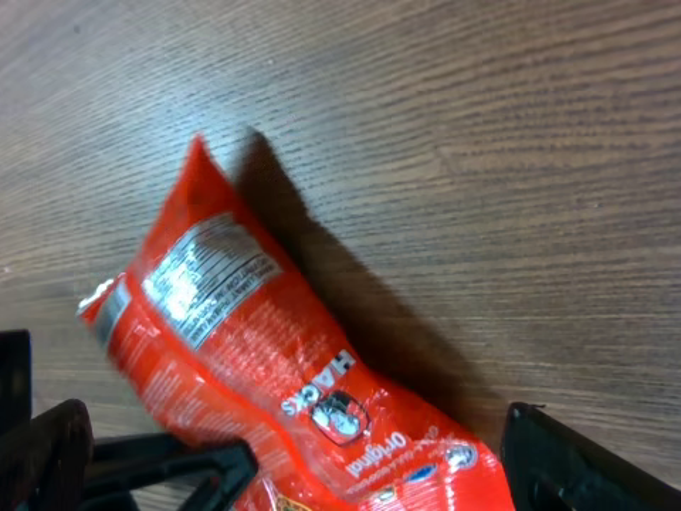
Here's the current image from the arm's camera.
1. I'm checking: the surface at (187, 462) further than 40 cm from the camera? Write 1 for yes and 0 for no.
0
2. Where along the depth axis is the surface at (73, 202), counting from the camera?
22.6 cm
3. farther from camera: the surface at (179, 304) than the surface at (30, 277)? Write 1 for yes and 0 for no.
0
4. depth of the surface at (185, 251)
15.1 cm
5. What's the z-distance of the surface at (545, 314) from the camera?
14.4 cm
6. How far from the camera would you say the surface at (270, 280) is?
15.5 cm
